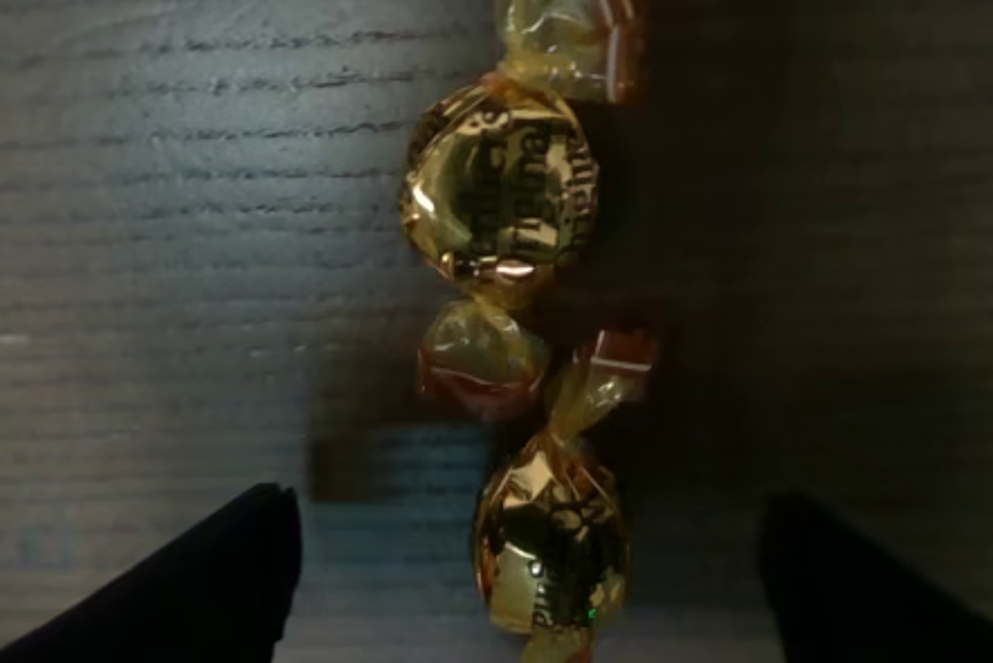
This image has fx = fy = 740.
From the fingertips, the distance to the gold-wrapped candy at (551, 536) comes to 14 mm.
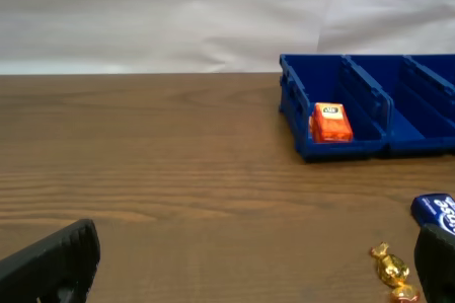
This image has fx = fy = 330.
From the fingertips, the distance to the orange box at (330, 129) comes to 307 mm.
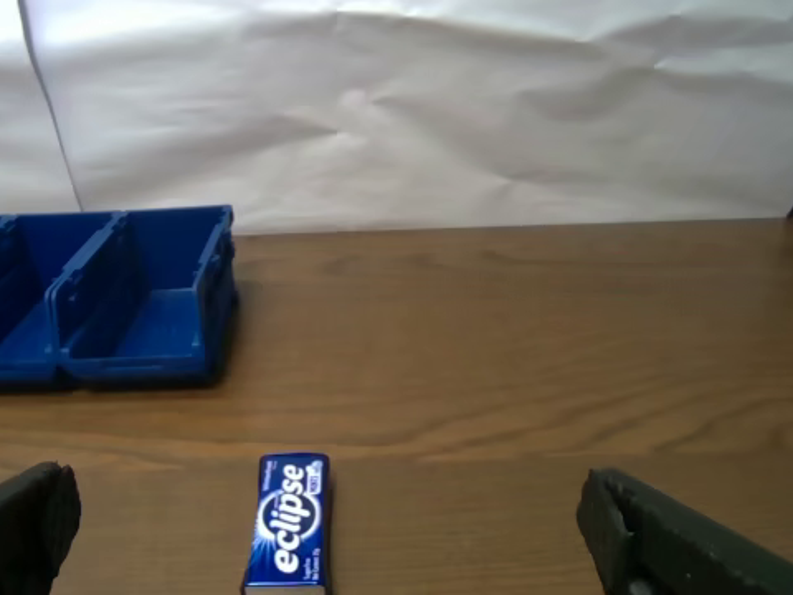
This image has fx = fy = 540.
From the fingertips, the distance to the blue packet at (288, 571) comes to 150 mm.
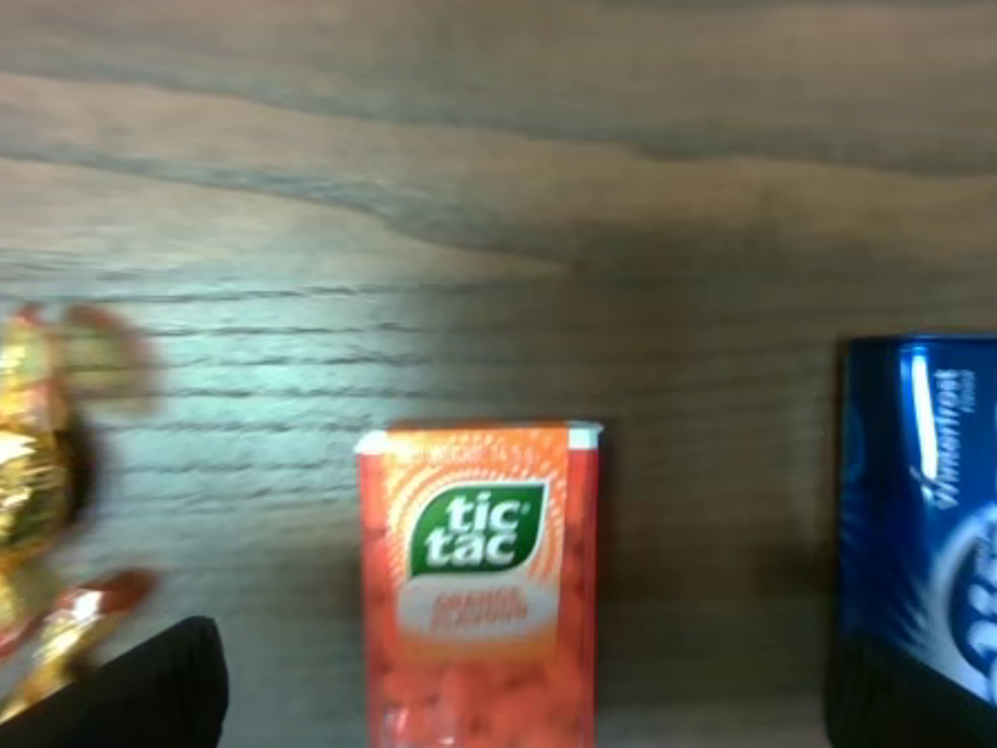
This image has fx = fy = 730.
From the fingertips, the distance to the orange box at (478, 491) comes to 25 mm.
